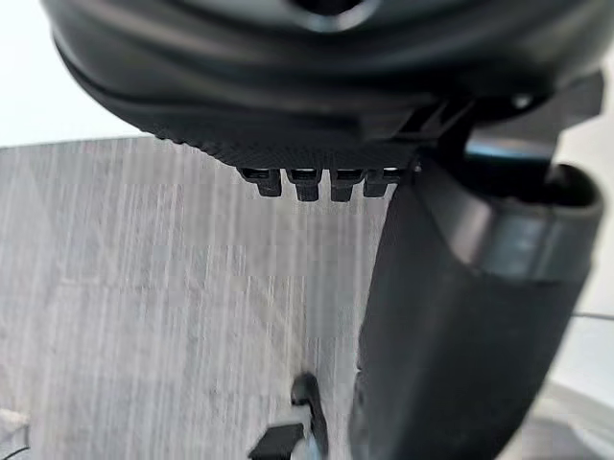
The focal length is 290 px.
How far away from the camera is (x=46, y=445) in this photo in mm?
674

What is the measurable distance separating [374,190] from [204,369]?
2.197 ft

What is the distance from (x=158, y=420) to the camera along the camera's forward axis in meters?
0.639

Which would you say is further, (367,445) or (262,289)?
(262,289)

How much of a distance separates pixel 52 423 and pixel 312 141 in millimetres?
1011

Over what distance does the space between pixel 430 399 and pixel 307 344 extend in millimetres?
584

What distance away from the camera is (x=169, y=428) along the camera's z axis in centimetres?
63.2

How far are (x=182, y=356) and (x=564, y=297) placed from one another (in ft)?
2.444

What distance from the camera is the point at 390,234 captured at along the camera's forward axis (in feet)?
0.246

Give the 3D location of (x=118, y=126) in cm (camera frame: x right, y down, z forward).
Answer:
(-48.2, -28.0, 67.5)

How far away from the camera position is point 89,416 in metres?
0.666

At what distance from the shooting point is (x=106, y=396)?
0.667 meters

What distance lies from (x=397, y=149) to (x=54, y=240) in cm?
101.0

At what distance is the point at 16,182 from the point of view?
813mm

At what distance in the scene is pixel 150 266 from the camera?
0.701m

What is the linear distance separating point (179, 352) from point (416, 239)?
2.398 ft

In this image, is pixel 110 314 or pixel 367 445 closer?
pixel 367 445

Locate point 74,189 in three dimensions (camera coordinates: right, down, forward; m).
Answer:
(-0.674, -0.152, 0.773)

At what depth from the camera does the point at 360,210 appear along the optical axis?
2.102ft

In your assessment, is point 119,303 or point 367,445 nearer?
point 367,445

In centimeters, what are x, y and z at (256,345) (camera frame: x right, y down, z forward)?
(-14.3, 22.2, 63.0)
